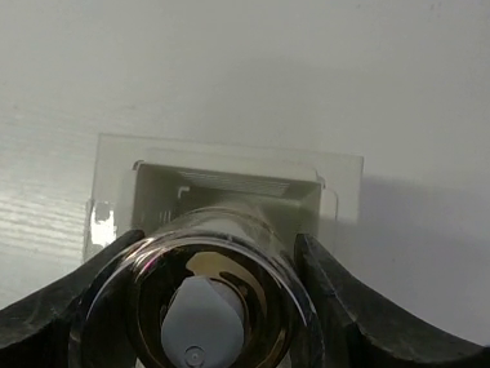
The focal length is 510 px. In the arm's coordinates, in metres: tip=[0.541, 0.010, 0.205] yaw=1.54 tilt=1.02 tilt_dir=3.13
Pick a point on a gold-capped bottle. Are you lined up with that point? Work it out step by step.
Gold-capped bottle: pixel (196, 329)
Going straight down, the gripper lands at: (218, 246)
Gap right in the image ≈ 0.000 m
Gap up in the image ≈ -0.017 m
Image right, in the arm's axes = (cos(yaw), sin(yaw)) = (cos(1.54), sin(1.54)) = (0.031, 1.000)
Image up, in the arm's axes = (-sin(yaw), cos(yaw)) = (-1.000, 0.031)
Move = gap right · image right + gap up · image up = 0.000 · (0.031, 1.000) + (-0.017) · (-1.000, 0.031) = (0.017, -0.001) m
New position = tip + move = (0.541, 0.010) + (0.017, -0.001) = (0.558, 0.009) m
Distance to move = √(0.017² + (-0.001)²) = 0.017 m
Lined up (within 0.02 m)? 0.017 < 0.02, so yes
